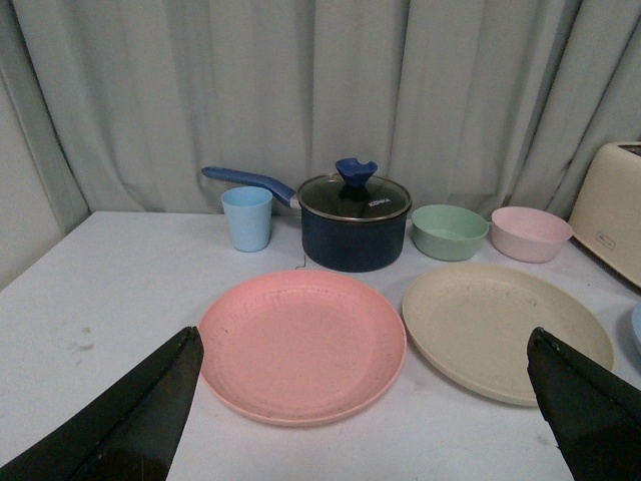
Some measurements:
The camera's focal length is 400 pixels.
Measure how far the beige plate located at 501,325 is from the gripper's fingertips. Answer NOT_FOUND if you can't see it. ~43.9 centimetres
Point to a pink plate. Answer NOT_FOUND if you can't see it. 301,346
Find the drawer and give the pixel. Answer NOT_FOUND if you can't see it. NOT_FOUND
